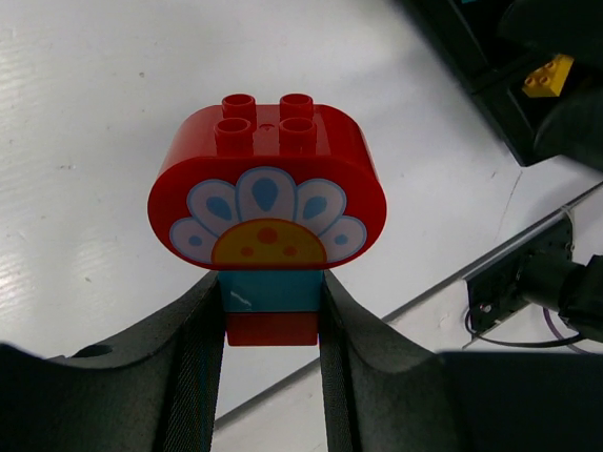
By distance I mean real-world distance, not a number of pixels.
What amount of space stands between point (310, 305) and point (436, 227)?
1.086ft

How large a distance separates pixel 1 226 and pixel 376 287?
31.3 cm

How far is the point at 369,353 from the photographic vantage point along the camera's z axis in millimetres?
76

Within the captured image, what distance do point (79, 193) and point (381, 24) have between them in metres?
0.273

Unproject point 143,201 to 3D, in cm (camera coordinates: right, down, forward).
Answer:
(-11.0, -1.7, 28.2)

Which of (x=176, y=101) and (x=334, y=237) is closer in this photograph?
(x=334, y=237)

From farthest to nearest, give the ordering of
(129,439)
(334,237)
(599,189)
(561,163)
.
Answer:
(599,189) → (561,163) → (334,237) → (129,439)

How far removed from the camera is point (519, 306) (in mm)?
531

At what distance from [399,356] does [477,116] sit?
1.369 ft

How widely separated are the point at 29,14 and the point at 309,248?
231mm

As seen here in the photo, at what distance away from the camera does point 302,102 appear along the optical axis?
0.405ft

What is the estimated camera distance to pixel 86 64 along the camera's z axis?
0.809ft

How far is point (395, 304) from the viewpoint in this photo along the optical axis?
42.9cm

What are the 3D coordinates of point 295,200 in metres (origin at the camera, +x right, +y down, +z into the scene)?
(-0.002, -0.007, 0.105)

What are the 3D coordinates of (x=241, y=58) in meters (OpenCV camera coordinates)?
(-0.043, -0.121, 0.294)

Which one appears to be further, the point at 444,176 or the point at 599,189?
the point at 599,189

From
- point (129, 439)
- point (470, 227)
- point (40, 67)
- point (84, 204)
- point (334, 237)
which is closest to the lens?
point (129, 439)

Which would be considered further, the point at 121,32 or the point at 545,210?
the point at 545,210

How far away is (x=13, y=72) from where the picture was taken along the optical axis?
0.229 meters

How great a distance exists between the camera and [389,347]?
80 millimetres

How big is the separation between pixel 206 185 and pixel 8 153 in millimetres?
204

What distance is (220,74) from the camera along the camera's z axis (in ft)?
0.949

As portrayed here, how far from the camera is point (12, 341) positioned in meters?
0.259
